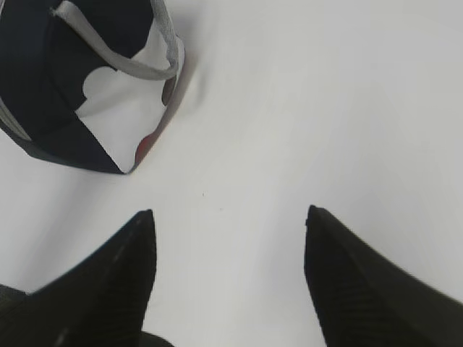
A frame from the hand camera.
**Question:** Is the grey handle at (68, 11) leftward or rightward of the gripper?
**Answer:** left

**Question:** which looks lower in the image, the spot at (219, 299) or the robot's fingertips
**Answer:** The spot at (219, 299).

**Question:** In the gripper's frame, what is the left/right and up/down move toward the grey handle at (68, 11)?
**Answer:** Left 4.9 in, up 2.5 in.

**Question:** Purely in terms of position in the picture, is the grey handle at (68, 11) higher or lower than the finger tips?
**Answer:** Higher.

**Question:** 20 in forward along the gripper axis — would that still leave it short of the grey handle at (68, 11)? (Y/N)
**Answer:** N.

